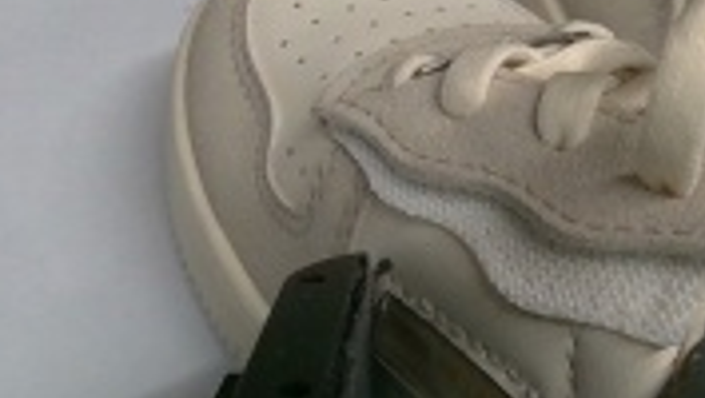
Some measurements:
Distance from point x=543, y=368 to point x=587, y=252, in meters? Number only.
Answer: 0.013
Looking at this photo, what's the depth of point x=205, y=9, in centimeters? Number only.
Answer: 14.4
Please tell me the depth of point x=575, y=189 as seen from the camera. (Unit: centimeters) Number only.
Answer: 8.9
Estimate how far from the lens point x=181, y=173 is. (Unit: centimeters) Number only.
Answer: 13.5
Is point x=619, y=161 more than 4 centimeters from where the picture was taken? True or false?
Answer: True.
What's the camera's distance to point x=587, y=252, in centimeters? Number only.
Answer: 8.6
